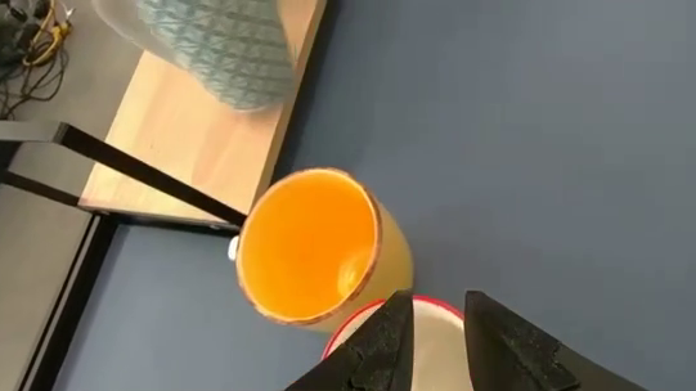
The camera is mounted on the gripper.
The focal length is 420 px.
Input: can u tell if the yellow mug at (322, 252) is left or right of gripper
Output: Left
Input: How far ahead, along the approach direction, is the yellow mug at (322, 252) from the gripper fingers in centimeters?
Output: 16.7 cm
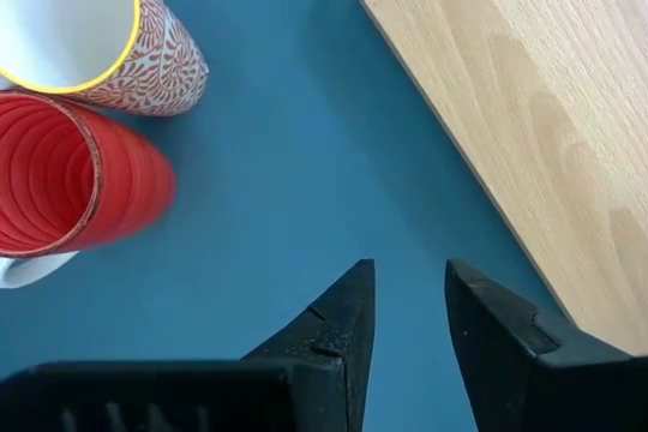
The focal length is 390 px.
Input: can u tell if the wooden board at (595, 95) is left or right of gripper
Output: Right
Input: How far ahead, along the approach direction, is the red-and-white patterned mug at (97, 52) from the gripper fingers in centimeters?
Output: 13.5 cm
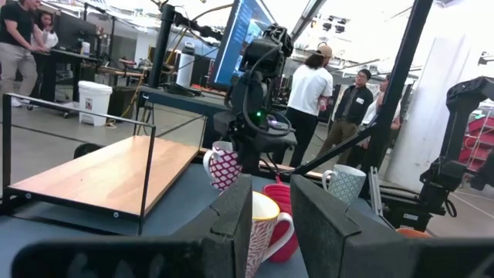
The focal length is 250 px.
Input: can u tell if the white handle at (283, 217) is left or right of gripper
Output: Right
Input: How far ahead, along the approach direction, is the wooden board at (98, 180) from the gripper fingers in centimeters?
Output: 28.7 cm
